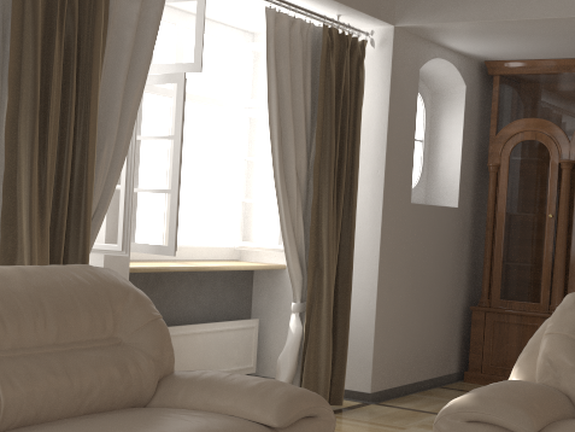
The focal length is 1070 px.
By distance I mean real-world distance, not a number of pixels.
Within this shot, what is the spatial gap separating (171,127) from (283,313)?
144 centimetres

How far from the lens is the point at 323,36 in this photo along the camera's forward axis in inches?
238

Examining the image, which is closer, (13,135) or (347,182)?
(13,135)

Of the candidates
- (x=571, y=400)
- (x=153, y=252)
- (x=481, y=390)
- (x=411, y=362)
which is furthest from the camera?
(x=411, y=362)

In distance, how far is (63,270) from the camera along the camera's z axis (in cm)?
353

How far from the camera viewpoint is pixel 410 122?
6.84 meters

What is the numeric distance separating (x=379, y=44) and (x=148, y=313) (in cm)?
344

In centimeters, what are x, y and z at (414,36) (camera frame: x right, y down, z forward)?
(79, -112, 681)

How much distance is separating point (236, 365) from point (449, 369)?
5.73 feet

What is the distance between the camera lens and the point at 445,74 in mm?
7503

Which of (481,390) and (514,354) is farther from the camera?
(514,354)

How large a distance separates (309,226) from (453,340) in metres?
1.98

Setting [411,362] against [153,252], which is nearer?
[153,252]

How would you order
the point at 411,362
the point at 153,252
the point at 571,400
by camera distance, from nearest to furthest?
the point at 571,400 → the point at 153,252 → the point at 411,362

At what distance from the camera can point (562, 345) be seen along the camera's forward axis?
399 cm

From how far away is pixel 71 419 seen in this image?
10.4ft

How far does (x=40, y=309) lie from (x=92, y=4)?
1609 millimetres

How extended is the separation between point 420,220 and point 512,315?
1.10 metres

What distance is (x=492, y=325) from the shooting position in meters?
7.63

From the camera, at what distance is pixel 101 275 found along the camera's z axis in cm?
364

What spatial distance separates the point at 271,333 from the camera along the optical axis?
6934 millimetres

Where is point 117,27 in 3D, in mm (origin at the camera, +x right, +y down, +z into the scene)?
(-739, -819, 4648)

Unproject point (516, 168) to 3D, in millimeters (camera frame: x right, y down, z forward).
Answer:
(1611, -333, 7637)
